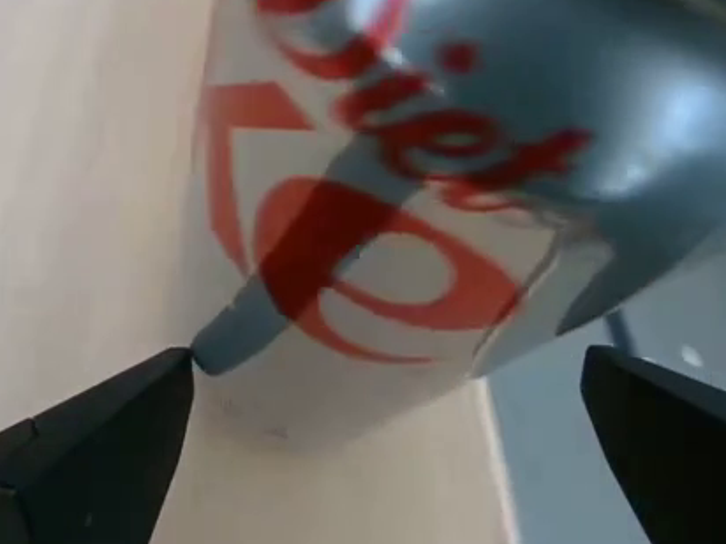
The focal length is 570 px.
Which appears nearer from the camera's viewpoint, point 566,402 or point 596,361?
point 596,361

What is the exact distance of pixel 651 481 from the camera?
0.290 ft

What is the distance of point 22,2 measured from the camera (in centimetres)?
16.6

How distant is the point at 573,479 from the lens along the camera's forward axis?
122.6cm

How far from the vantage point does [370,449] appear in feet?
0.477

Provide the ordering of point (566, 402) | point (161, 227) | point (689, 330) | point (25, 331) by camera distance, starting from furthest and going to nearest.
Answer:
point (689, 330) > point (566, 402) > point (161, 227) > point (25, 331)

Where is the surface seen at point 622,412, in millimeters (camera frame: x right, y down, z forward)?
(43, 23, 95)

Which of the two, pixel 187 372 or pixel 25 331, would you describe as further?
pixel 25 331

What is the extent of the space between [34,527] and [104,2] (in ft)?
0.554

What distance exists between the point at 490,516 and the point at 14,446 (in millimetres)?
120

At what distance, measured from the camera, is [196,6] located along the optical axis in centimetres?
18.9

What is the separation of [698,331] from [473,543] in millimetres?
1656

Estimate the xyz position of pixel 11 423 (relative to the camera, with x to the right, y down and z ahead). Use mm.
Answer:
(-76, 33, 120)

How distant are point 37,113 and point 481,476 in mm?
155

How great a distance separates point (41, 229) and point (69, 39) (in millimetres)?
65

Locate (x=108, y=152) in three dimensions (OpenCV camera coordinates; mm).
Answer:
(-71, -33, 155)

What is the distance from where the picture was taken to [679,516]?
8.3cm

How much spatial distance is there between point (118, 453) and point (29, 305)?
73 millimetres

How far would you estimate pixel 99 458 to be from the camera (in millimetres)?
72

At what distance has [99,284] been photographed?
0.457 feet

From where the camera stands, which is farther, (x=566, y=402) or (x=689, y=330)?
(x=689, y=330)

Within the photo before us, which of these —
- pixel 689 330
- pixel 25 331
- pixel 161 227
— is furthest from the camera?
pixel 689 330

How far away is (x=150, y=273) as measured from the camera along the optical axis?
145 mm
